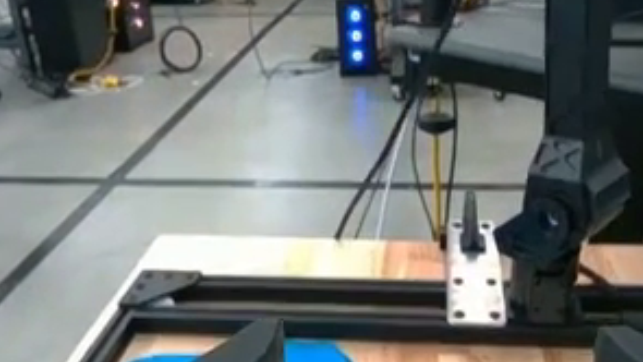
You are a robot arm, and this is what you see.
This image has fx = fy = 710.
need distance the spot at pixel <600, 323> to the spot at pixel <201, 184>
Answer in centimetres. 257.2 cm
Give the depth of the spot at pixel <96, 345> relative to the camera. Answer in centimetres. 59.8 cm
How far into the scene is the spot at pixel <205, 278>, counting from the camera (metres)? 0.686 m
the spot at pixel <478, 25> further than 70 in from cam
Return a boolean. False
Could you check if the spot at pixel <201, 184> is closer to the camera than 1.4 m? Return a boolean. False
